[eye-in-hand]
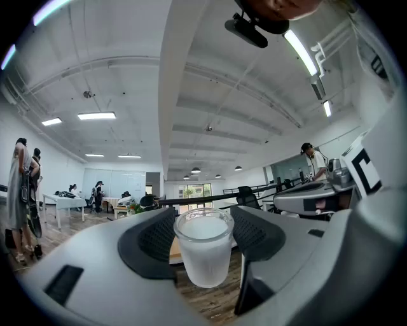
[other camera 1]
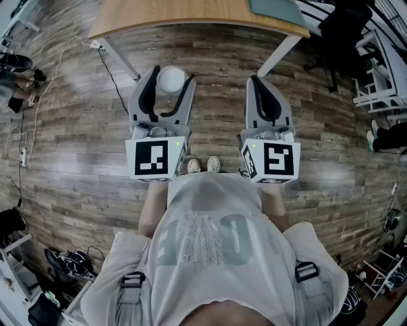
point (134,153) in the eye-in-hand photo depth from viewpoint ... 5.68 m
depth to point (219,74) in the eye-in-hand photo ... 1.76 m
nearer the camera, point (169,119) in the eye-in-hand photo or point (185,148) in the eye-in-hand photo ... point (169,119) in the eye-in-hand photo
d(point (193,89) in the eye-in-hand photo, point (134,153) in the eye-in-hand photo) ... 5.69 m
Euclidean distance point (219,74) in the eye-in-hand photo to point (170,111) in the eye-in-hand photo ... 1.66 m
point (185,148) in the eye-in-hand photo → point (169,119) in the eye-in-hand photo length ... 4.20 m
